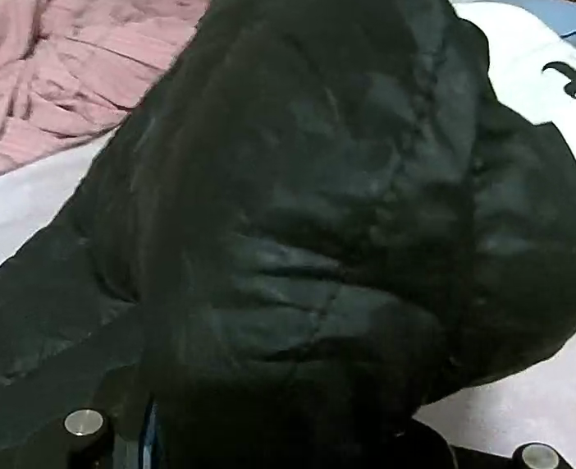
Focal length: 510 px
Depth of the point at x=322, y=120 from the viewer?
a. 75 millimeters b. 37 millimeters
a
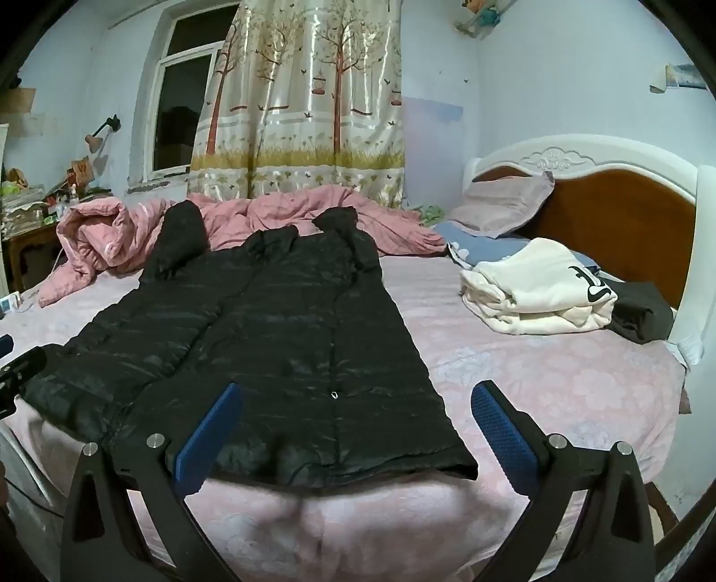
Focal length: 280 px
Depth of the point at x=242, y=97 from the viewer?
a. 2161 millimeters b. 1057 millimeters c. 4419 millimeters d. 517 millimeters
b
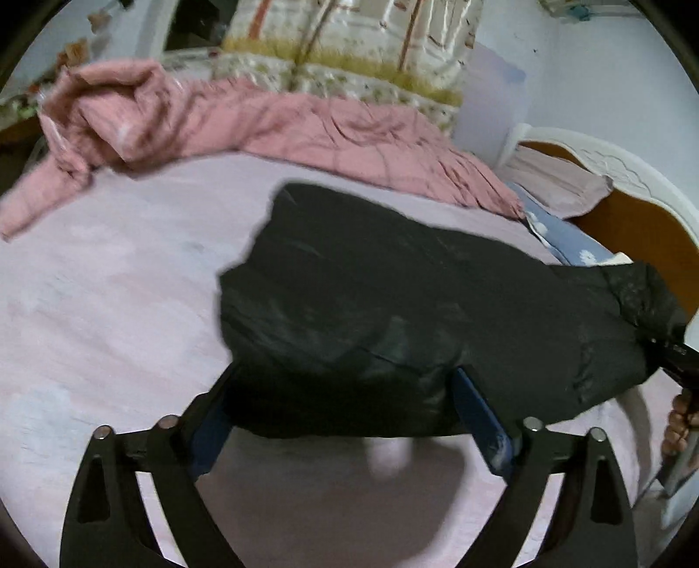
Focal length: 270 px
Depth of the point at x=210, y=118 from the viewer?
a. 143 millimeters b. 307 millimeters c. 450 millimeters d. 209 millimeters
c
